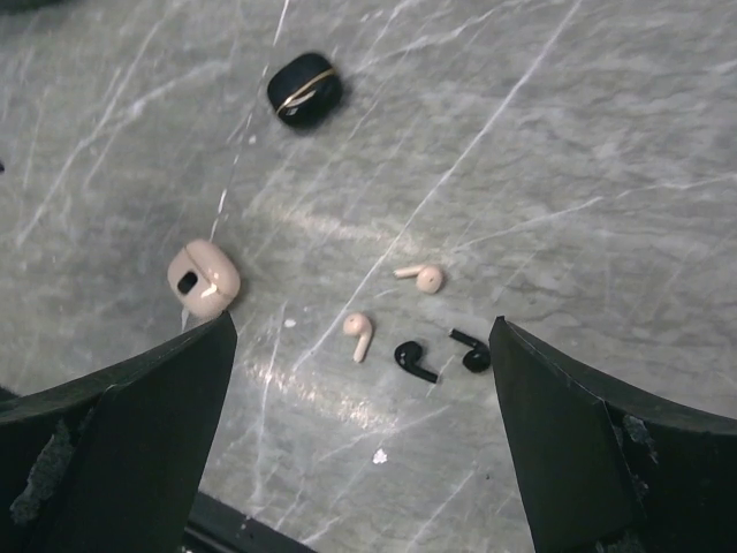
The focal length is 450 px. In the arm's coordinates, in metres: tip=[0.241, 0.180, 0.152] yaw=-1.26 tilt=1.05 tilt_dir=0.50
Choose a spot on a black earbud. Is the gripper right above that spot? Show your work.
Black earbud: pixel (477, 360)
Going straight down, the gripper lands at: (442, 334)
Error right in the image ≈ 0.023 m
Error up in the image ≈ -0.015 m
Image right, in the arm's axes = (cos(yaw), sin(yaw)) = (cos(-1.26), sin(-1.26)) = (0.306, -0.952)
Image up, in the arm's axes = (-sin(yaw), cos(yaw)) = (0.952, 0.306)
Move = error right × image right + error up × image up = 0.023 × (0.306, -0.952) + (-0.015) × (0.952, 0.306) = (-0.007, -0.026) m
Goal = tip + move = (0.241, 0.180) + (-0.007, -0.026) = (0.234, 0.154) m
Length of the move = √((-0.007)² + (-0.026)²) = 0.027 m
Lined up (within 0.02 m)? 0.027 ≥ 0.02, so no
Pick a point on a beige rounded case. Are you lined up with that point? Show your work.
Beige rounded case: pixel (203, 277)
Going straight down, the gripper lands at: (442, 334)
Error right in the image ≈ -0.160 m
Error up in the image ≈ 0.040 m
Image right, in the arm's axes = (cos(yaw), sin(yaw)) = (cos(-1.26), sin(-1.26)) = (0.306, -0.952)
Image up, in the arm's axes = (-sin(yaw), cos(yaw)) = (0.952, 0.306)
Move = error right × image right + error up × image up = -0.160 × (0.306, -0.952) + 0.040 × (0.952, 0.306) = (-0.011, 0.165) m
Goal = tip + move = (0.241, 0.180) + (-0.011, 0.165) = (0.230, 0.345) m
Length of the move = √((-0.011)² + 0.165²) = 0.165 m
Lined up (within 0.02 m)? 0.165 ≥ 0.02, so no
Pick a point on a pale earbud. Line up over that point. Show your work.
Pale earbud: pixel (357, 325)
Going straight down, the gripper lands at: (442, 334)
Error right in the image ≈ -0.051 m
Error up in the image ≈ 0.006 m
Image right, in the arm's axes = (cos(yaw), sin(yaw)) = (cos(-1.26), sin(-1.26)) = (0.306, -0.952)
Image up, in the arm's axes = (-sin(yaw), cos(yaw)) = (0.952, 0.306)
Move = error right × image right + error up × image up = -0.051 × (0.306, -0.952) + 0.006 × (0.952, 0.306) = (-0.010, 0.050) m
Goal = tip + move = (0.241, 0.180) + (-0.010, 0.050) = (0.231, 0.230) m
Length of the move = √((-0.010)² + 0.050²) = 0.051 m
Already lined up (within 0.02 m)? 0.051 ≥ 0.02, so no
